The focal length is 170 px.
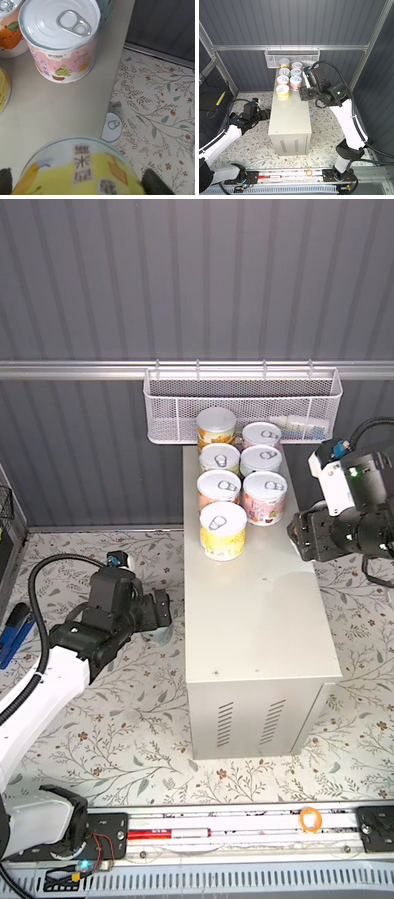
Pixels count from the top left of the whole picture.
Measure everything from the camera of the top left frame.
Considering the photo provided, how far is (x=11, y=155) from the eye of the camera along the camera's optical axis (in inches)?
6.47

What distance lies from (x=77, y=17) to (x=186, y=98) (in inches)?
21.51

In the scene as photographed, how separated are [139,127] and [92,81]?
15.37 inches

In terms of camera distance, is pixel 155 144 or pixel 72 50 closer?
pixel 72 50

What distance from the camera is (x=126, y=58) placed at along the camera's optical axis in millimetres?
627

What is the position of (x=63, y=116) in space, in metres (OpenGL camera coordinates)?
(-0.037, -0.019, -0.182)

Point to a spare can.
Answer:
[111,126]

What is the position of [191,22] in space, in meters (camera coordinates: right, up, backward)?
(0.272, 0.210, -0.525)

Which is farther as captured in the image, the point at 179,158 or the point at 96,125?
the point at 179,158

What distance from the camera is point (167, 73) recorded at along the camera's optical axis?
0.62m

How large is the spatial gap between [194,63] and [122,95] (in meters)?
0.30

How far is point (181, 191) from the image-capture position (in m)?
0.51

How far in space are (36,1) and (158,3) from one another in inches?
17.64

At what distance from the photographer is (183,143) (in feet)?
1.81

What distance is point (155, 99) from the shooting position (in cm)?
58.8

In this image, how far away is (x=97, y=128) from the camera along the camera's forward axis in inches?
7.19

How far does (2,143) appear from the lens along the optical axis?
0.17 meters

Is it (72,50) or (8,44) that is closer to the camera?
(72,50)
